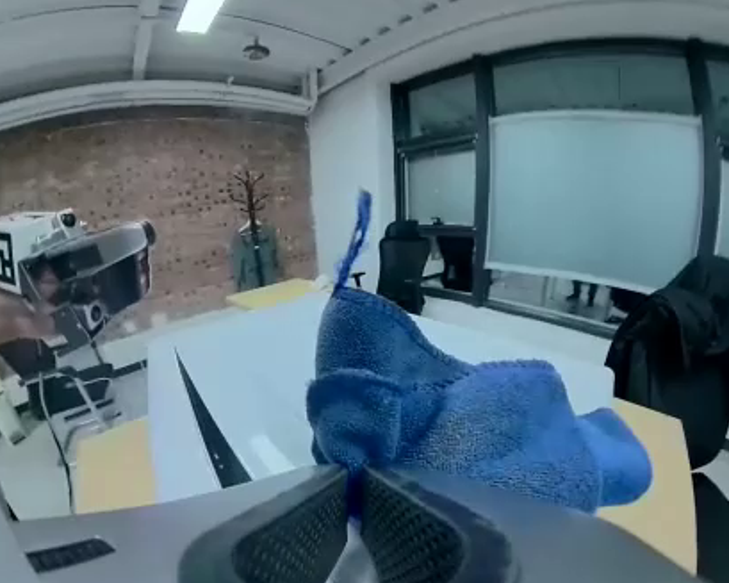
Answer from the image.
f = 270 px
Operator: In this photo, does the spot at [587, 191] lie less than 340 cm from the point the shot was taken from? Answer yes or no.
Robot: Yes.
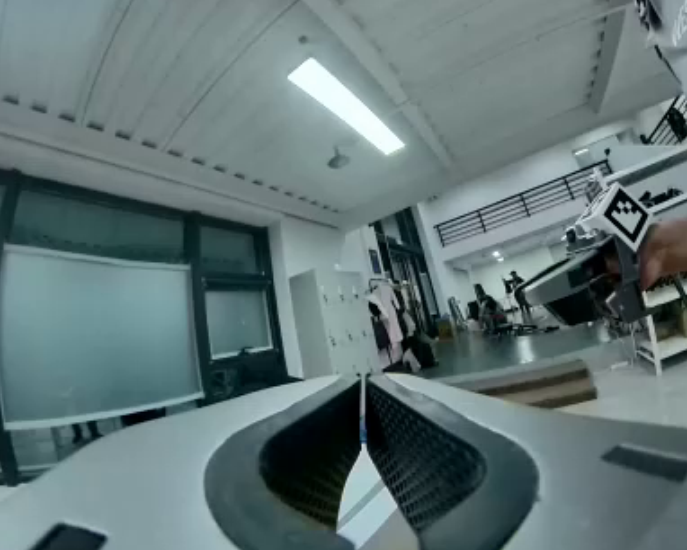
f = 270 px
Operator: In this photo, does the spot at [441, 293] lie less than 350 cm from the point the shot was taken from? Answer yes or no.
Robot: No.
